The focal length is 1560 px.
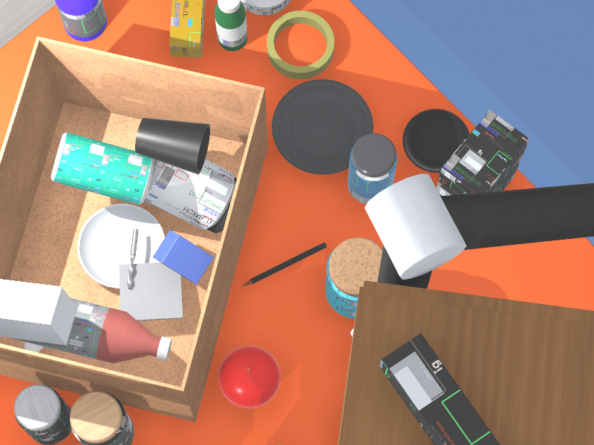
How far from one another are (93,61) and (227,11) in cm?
20.8

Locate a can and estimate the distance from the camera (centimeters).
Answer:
(102, 168), 196.9 centimeters

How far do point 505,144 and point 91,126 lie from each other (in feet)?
1.921

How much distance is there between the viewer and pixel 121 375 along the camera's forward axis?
1859 mm

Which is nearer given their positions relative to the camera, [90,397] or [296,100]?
[90,397]

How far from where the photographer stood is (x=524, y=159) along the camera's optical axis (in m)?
2.959

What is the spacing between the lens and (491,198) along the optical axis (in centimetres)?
149.8

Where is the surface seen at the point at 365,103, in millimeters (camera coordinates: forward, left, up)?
(2174, -96, 167)

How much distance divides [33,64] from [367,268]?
0.500 metres

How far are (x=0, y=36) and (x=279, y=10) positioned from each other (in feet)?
1.559

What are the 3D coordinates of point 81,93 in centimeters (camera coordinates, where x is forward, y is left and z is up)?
(214.3, 29.7, 17.8)

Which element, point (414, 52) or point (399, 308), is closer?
point (399, 308)

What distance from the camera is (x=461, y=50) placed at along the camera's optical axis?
3025 mm

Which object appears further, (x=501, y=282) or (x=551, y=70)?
(x=551, y=70)

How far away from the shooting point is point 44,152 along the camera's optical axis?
215.2 centimetres

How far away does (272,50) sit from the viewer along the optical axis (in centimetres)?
219.3

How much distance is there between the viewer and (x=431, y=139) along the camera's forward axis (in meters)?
2.175

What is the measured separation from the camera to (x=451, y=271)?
212.4 centimetres
